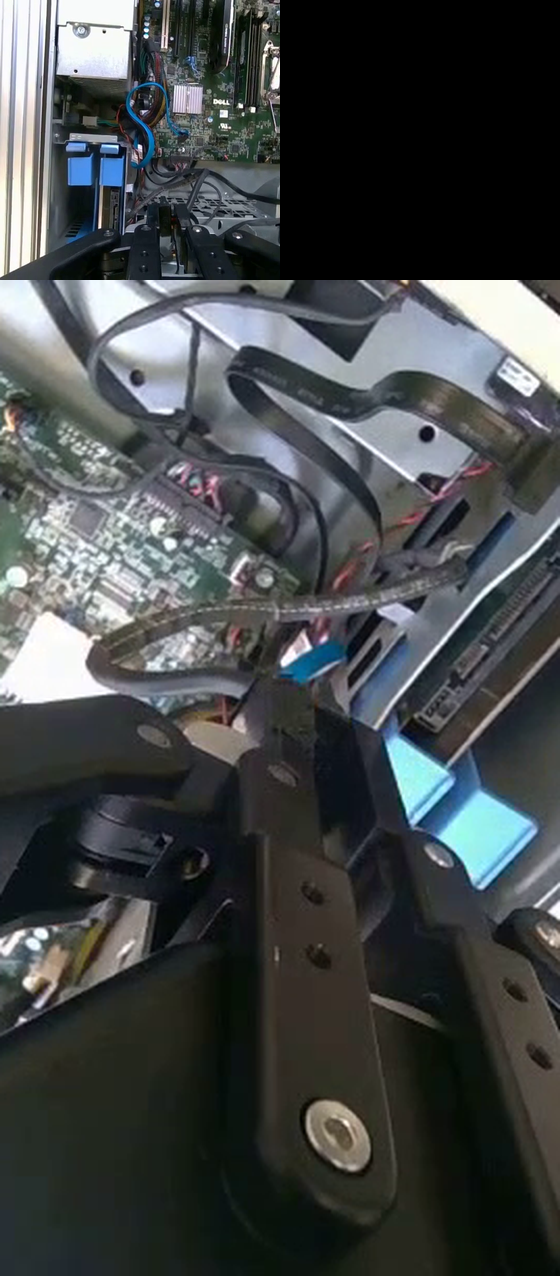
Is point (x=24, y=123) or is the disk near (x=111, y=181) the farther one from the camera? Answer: point (x=24, y=123)
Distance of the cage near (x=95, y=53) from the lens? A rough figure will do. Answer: roughly 204 mm
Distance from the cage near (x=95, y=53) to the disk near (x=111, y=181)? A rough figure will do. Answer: roughly 116 mm
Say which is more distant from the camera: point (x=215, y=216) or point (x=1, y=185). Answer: point (x=1, y=185)
